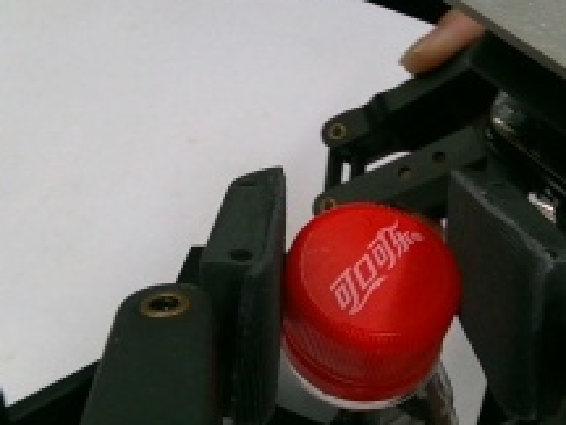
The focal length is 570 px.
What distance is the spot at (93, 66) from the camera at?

Depth: 17 in.

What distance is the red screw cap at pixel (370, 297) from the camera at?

Depth: 4 in.

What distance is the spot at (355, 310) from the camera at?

Depth: 4 in.

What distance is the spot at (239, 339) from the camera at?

Depth: 3 in.

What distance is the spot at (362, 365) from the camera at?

Depth: 4 in.

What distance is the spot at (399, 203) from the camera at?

Depth: 6 in.

